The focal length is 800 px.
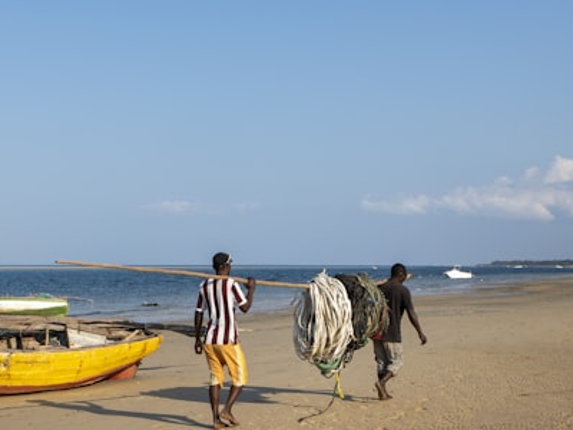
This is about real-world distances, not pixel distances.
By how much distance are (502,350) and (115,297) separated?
135 feet

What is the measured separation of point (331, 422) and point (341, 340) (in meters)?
1.16

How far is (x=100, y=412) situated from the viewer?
1044 centimetres

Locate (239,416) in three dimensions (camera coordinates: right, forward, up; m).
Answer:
(-0.58, 9.69, -2.52)

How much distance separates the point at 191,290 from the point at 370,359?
5109cm

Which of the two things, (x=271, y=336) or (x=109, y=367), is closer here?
(x=109, y=367)

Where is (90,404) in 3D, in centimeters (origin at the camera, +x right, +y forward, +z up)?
(-281, 1114, -274)

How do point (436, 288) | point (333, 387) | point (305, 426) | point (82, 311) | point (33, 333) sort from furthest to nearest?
point (436, 288) → point (82, 311) → point (33, 333) → point (333, 387) → point (305, 426)

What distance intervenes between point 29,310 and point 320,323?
19.3 m

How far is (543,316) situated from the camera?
26.1m

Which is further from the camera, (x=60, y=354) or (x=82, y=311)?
(x=82, y=311)

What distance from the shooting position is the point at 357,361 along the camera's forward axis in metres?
14.9

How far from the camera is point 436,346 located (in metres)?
17.7

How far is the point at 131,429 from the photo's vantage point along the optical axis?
913cm

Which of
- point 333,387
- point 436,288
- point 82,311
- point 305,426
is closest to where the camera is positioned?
point 305,426

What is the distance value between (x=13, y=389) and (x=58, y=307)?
53.4ft

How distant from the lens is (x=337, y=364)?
10090 millimetres

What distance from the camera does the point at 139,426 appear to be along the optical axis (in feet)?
30.5

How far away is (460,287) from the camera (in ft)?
204

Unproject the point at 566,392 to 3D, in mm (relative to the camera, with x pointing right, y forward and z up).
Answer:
(3794, 10757, -2425)

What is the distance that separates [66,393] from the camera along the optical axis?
12.5 m

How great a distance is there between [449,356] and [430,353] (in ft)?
2.25

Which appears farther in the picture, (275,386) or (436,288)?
(436,288)
